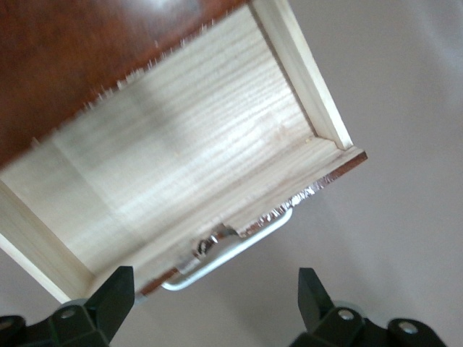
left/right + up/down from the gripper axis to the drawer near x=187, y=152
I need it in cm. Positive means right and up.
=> -3.9, 7.6
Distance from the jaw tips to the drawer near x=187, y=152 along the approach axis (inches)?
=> 5.7
